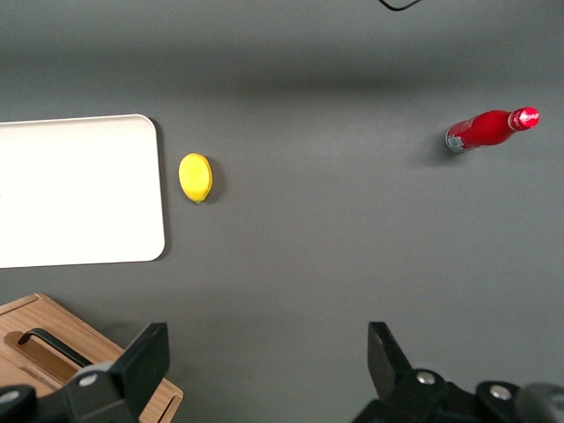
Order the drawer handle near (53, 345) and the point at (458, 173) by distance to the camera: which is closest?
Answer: Should be the drawer handle near (53, 345).
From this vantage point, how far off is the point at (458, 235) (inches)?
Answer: Maybe 25.3 in.
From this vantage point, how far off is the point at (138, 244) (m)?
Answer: Looks like 0.641 m.
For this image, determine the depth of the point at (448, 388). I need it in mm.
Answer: I'd estimate 95 mm.
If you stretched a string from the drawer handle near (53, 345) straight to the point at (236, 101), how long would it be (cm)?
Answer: About 51.3 cm apart.
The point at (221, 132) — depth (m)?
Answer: Its depth is about 0.631 m.
